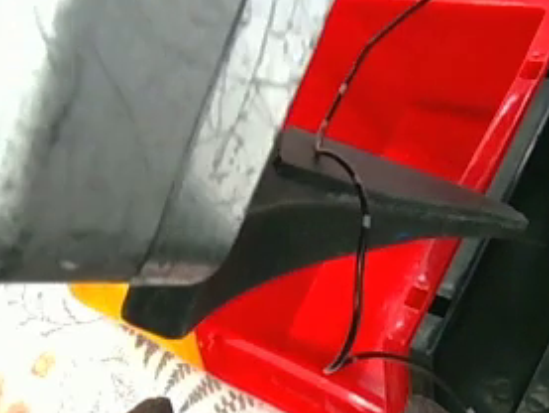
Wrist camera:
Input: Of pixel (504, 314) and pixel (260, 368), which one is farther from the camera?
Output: pixel (260, 368)
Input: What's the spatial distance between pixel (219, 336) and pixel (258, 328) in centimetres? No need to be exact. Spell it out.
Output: three centimetres
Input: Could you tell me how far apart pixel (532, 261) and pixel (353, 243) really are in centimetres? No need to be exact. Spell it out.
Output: thirteen centimetres
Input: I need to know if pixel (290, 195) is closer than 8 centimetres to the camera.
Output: no
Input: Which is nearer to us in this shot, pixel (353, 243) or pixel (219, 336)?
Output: pixel (353, 243)
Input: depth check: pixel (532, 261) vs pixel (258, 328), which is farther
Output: pixel (258, 328)
